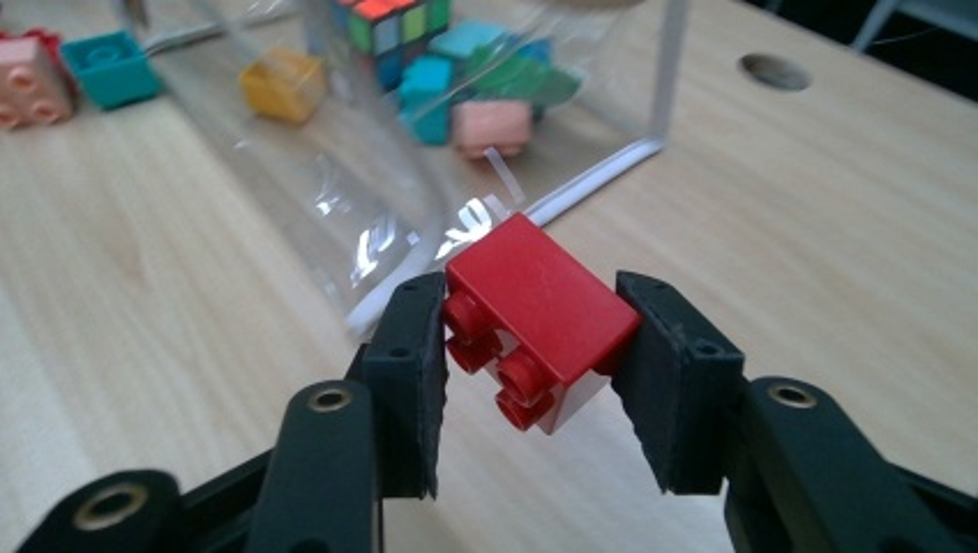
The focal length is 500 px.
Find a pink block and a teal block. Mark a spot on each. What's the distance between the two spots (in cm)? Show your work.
Pink block: pixel (490, 123), depth ≈ 23.5 cm
Teal block: pixel (107, 63), depth ≈ 25.1 cm
Difference in the image plane ≈ 19.6 cm
Depth difference = 25.1 − 23.5 = 1.6 cm
Straight-line distance = √(difference in the image plane² + depth difference²) = √(19.6² + 1.6²) = 19.7 cm
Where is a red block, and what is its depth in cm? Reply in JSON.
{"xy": [540, 326], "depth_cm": 7.5}
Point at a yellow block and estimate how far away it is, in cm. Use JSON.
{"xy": [282, 81], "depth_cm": 25.3}
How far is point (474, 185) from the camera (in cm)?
25.0
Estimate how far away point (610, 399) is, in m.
0.187
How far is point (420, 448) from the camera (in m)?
0.071
